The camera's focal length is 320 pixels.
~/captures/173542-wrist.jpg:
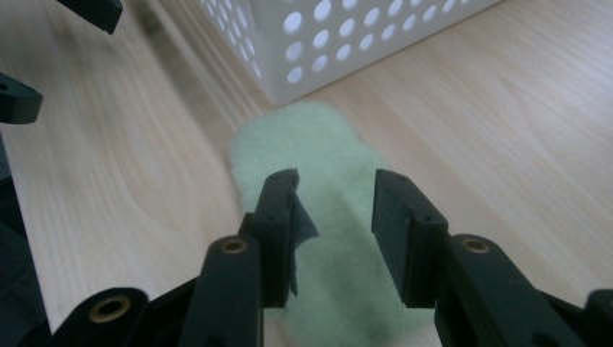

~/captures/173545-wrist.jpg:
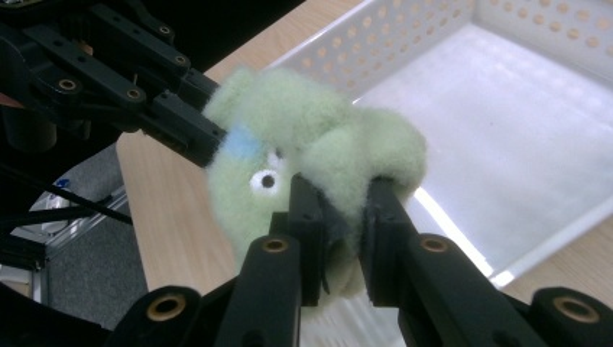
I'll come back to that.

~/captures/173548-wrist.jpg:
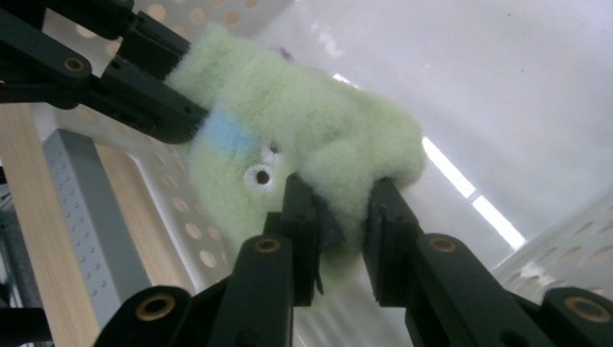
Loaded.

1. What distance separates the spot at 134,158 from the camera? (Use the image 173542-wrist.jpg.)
6.6 inches
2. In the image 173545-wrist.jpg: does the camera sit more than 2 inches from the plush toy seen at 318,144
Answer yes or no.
yes
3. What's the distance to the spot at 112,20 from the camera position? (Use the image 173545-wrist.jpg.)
6.0 inches
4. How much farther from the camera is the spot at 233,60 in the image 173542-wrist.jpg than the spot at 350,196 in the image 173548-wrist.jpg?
4.5 inches
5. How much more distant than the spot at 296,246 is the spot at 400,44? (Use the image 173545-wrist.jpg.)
8.8 inches
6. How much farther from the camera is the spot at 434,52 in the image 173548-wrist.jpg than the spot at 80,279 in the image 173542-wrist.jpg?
1.1 inches
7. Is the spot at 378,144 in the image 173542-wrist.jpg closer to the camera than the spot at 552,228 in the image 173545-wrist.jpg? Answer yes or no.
yes
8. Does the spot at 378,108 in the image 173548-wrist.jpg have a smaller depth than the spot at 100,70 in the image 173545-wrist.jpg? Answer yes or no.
yes
